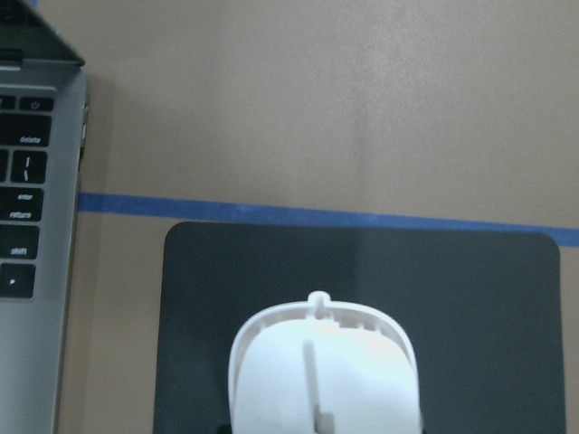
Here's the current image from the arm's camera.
Query: Can you tell if the point at x=5, y=335 is more than 80mm away from the camera?
Result: Yes.
Query: Calculate the distance from the point at x=5, y=335 to the point at x=99, y=293.
Result: 46mm.
Query: Tell me how far into the scene the point at x=99, y=293 sits, measured from the camera.
Result: 207mm.
Query: From the camera, how far is the point at x=71, y=210?
Result: 203mm.
Query: How far away does the point at x=79, y=36 sit from the point where this was shot?
Result: 219mm.
Query: The point at x=79, y=36 to the point at x=474, y=65, how far?
Result: 210mm.
Query: Give me the depth of the point at x=474, y=65.
Result: 226mm.
Query: What distance separates the point at x=114, y=117 from the camera?
Result: 216mm.
